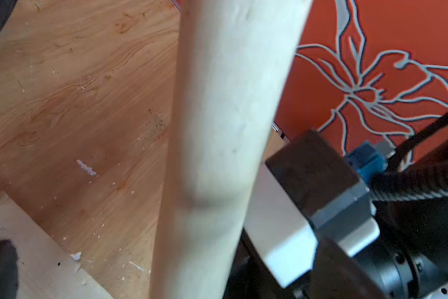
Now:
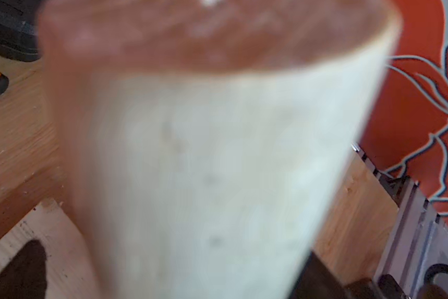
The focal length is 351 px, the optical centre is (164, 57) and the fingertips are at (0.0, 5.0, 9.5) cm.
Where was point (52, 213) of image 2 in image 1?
[5, 205]
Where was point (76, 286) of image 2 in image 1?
[34, 271]
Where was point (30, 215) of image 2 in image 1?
out of view
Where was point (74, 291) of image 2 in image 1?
[33, 276]
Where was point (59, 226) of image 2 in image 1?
[13, 217]
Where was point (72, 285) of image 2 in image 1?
[29, 270]
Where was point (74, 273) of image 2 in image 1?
[31, 259]
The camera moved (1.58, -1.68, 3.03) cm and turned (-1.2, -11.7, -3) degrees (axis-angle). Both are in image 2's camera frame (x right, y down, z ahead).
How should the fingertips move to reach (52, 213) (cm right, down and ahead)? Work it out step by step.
Match in image 1: (5, 205)
Lens distortion: small
Without the rotation = (5, 205) rotated by (1.2, 11.7, 3) degrees = (79, 181)
Disparity in y = 181 - 213 = -32 px
Pixels from centre = 181 - 57 = 124 px
Depth = (focal length · move down - pixels from centre · move ahead) / disparity = (351 · (-1.68) - 124 · 3.03) / (-32) = (-589.68 - 375.72) / (-32) = -965.4 / (-32) = 30.2 cm
Right of the camera ≈ -9.7 cm
Down from the camera ≈ 12.6 cm
Offset = (right, down, depth) - fingertips = (-9.7, 12.6, 30.2) - (0.0, 5.0, 9.5) = (-9.7, 7.6, 20.7) cm
Between the fingers? no
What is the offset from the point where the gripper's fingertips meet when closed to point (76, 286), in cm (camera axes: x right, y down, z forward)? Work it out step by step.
Match in image 1: (34, 271)
Lens distortion: small
Without the rotation = (34, 271) rotated by (1.2, 11.7, 3) degrees = (102, 245)
Disparity in y = 245 - 286 = -41 px
Pixels from centre = 245 - 57 = 188 px
Depth = (focal length · move down - pixels from centre · move ahead) / disparity = (351 · (-1.68) - 188 · 3.03) / (-41) = (-589.68 - 569.64) / (-41) = -1159.32 / (-41) = 28.3 cm
Right of the camera ≈ -7.1 cm
Down from the camera ≈ 17.3 cm
Offset = (right, down, depth) - fingertips = (-7.1, 17.3, 28.3) - (0.0, 5.0, 9.5) = (-7.1, 12.3, 18.8) cm
Between the fingers? no
